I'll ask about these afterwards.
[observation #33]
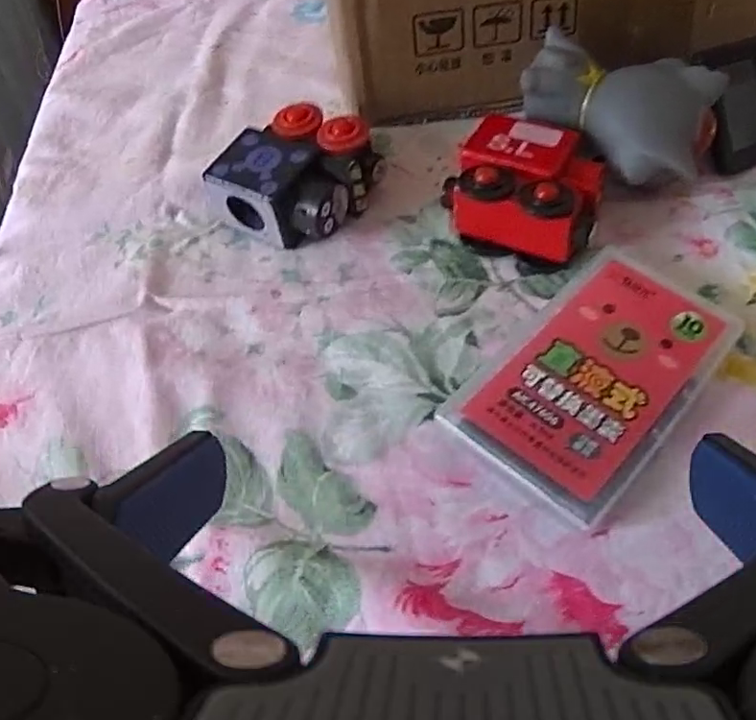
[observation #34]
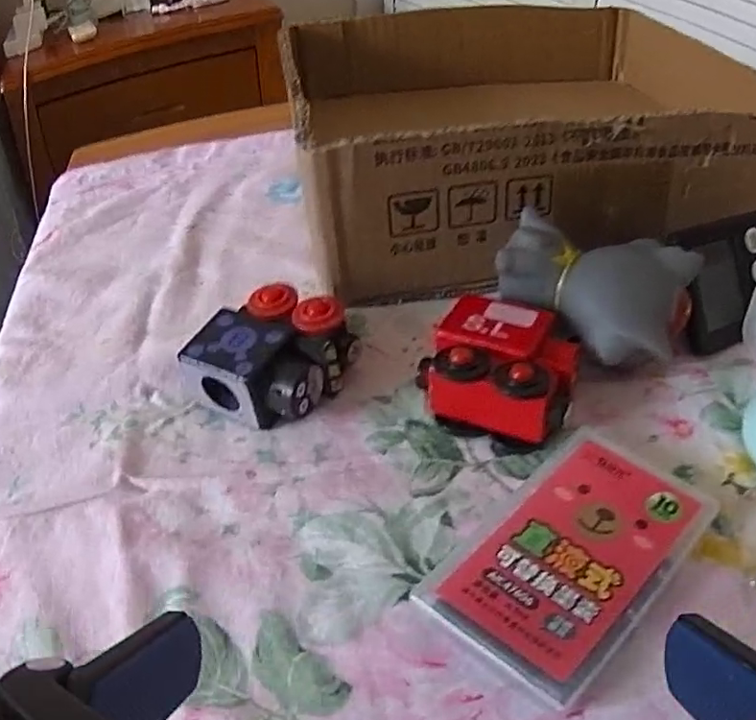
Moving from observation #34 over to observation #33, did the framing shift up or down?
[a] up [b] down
[b] down
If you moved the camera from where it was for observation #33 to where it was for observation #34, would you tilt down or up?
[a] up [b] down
[a] up
